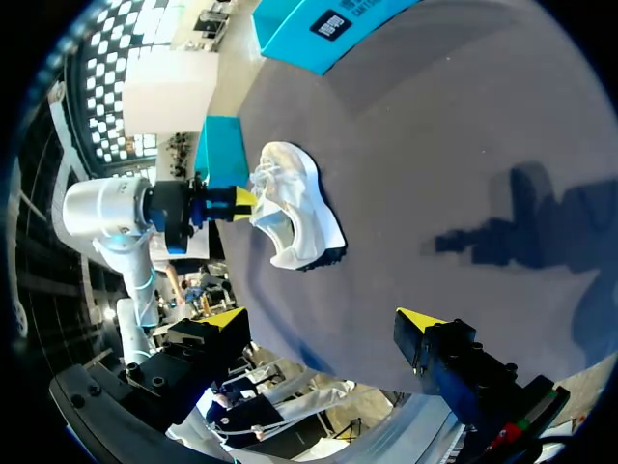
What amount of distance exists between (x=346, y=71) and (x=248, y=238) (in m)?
0.60

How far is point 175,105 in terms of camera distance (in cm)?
373.6

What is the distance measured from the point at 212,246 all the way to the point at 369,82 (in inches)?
65.84

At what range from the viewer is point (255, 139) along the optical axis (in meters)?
0.56

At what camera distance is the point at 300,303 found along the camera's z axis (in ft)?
1.64

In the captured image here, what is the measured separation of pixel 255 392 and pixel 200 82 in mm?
7324

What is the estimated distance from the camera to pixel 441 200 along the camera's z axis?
219 millimetres

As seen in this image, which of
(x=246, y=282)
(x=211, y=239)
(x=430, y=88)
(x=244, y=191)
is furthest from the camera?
(x=211, y=239)

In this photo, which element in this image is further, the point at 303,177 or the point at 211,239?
the point at 211,239

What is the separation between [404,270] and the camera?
10.86 inches

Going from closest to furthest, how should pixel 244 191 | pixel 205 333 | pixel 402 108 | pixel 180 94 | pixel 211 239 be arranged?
pixel 205 333 < pixel 402 108 < pixel 244 191 < pixel 211 239 < pixel 180 94

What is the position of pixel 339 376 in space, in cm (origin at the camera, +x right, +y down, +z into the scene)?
(4.3, 35.8, 43.5)

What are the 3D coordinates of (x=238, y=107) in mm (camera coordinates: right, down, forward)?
(-341, -529, 654)

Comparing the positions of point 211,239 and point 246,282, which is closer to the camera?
point 246,282

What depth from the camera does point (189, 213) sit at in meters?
0.26

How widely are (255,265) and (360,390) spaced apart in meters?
1.70

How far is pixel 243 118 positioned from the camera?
61.8 centimetres

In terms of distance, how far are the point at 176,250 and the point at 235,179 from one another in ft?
1.40

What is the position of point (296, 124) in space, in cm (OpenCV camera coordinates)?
(-5.7, -25.2, 40.0)

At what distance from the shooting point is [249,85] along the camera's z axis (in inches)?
22.48

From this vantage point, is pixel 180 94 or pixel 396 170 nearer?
pixel 396 170

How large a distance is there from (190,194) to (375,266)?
0.31 m

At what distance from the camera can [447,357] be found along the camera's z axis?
56 millimetres
